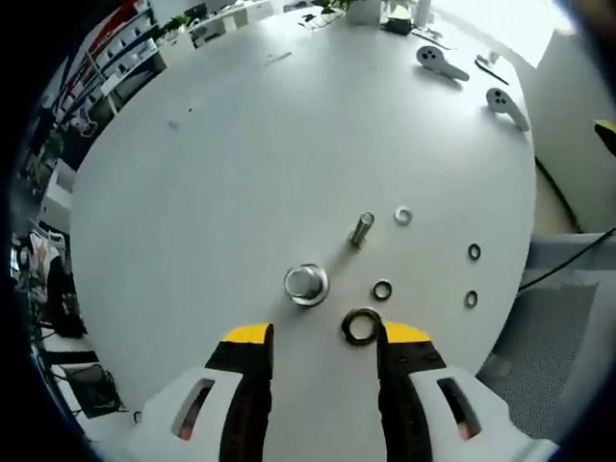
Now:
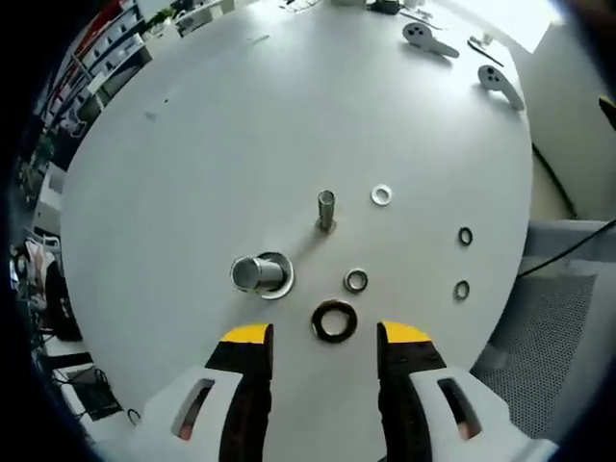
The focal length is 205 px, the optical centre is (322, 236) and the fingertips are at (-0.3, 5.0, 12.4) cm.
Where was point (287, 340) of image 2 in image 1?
[316, 344]
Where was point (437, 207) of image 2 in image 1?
[450, 226]
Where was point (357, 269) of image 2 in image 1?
[382, 280]
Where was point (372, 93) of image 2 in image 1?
[389, 117]
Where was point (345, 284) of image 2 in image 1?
[371, 293]
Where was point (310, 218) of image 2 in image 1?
[342, 235]
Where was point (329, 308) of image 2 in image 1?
[357, 314]
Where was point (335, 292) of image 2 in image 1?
[363, 300]
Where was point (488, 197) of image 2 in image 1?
[495, 216]
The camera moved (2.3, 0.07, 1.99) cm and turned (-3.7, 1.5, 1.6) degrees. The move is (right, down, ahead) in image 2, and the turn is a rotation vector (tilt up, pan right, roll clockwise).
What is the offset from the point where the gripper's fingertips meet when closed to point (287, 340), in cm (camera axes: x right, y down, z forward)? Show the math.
In image 1: (316, 344)
Lens distortion: too large to triangulate
Depth by eye ≈ 15.2 cm
Right of the camera ≈ -2.9 cm
Down from the camera ≈ 8.6 cm
Offset = (right, down, depth) - fingertips = (-2.9, 8.6, 15.2) - (-0.3, 5.0, 12.4) = (-2.6, 3.6, 2.8) cm
Would the fingertips close on that exact spot? no
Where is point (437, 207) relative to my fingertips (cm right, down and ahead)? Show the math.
In image 1: (450, 226)
Lens distortion: too large to triangulate
Depth by eye ≈ 17.6 cm
Right of the camera ≈ 11.3 cm
Down from the camera ≈ -2.8 cm
Offset = (right, down, depth) - fingertips = (11.3, -2.8, 17.6) - (-0.3, 5.0, 12.4) = (11.6, -7.8, 5.2) cm
Would the fingertips close on that exact spot? no
